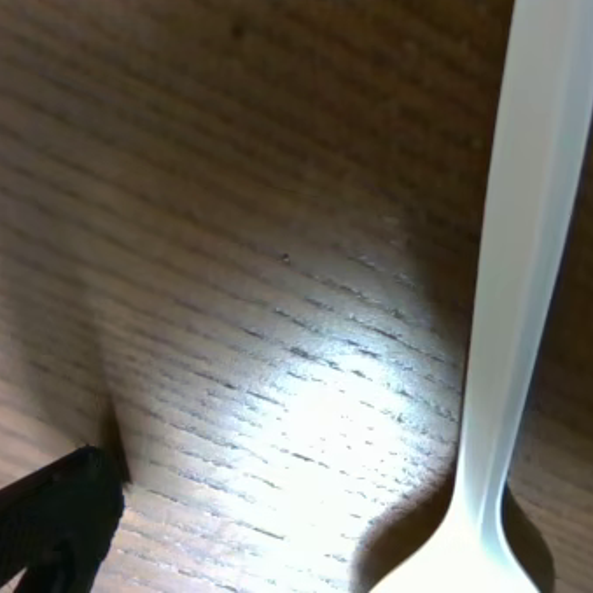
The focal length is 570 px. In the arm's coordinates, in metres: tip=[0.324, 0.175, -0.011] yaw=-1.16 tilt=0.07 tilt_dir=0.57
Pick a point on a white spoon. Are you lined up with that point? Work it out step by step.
White spoon: at (466, 560)
Going straight down, the gripper lands at: (373, 476)
Error right in the picture ≈ 0.017 m
Error up in the picture ≈ -0.016 m
Picture right, in the arm's axes = (cos(yaw), sin(yaw)) = (cos(-1.16), sin(-1.16)) = (0.399, -0.917)
Picture up, in the arm's axes = (-sin(yaw), cos(yaw)) = (0.917, 0.399)
Move = error right · picture right + error up · picture up = 0.017 · (0.399, -0.917) + (-0.016) · (0.917, 0.399) = (-0.008, -0.022) m
Goal = tip + move = (0.324, 0.175) + (-0.008, -0.022) = (0.316, 0.153) m
Length of the move = √((-0.008)² + (-0.022)²) = 0.023 m
Lined up (within 0.02 m)? 0.023 ≥ 0.02, so no
